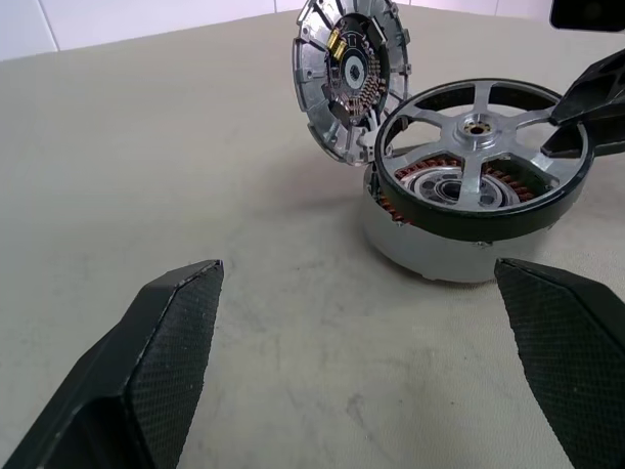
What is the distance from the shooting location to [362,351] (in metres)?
0.144

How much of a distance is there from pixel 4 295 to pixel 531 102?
24.3cm

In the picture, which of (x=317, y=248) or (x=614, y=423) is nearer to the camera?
(x=614, y=423)

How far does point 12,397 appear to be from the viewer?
0.447 ft

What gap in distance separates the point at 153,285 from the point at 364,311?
97 millimetres

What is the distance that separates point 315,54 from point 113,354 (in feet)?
0.478

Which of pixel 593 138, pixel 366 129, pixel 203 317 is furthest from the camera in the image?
pixel 366 129

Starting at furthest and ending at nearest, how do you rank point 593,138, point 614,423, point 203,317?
point 593,138, point 203,317, point 614,423

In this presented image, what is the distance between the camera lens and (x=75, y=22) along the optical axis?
0.540 meters

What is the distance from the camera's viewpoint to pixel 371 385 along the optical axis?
0.436 feet

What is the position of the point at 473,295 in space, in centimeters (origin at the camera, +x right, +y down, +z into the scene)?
(6.5, 2.5, 16.1)

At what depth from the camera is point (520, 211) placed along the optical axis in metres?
0.135

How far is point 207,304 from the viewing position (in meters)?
0.093

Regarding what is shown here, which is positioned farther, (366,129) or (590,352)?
(366,129)

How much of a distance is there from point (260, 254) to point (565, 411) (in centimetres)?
13.7

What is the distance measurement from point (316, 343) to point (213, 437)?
0.047 m

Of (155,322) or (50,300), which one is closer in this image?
(155,322)

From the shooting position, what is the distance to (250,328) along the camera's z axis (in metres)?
0.155

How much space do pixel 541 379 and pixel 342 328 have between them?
0.080m

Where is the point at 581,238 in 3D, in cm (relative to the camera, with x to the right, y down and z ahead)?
(12.6, 0.2, 18.5)

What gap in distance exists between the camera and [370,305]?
0.526ft

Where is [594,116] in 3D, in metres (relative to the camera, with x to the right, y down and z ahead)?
(0.105, -0.044, 0.148)

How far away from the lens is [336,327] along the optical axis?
153mm
